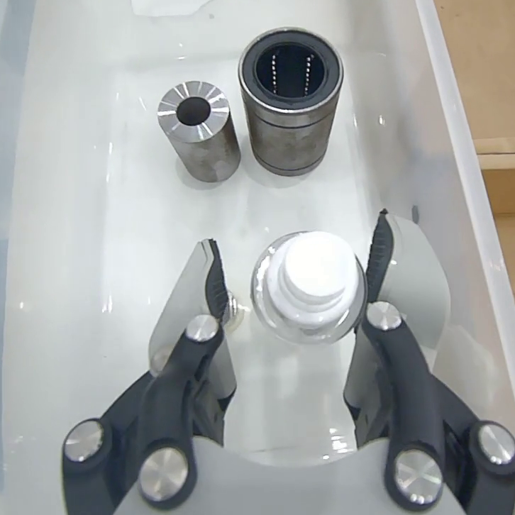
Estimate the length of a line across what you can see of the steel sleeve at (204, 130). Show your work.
True size ≈ 5.9 cm
Endpoints: (177, 85), (231, 175)
Size in pixels = √((231 − 177)² + (175 − 85)²) = 105 px
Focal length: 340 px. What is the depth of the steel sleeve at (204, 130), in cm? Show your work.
Distance from the camera = focal length × true size ÷ size in pixels = 340 × 5.9 ÷ 105 = 19.1 cm
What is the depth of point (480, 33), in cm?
26.0
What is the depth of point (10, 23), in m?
0.141
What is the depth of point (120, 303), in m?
0.200
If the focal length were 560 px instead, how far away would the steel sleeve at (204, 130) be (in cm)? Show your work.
Distance from the camera = focal length × true size ÷ size in pixels = 560 × 5.9 ÷ 105 = 31.5 cm
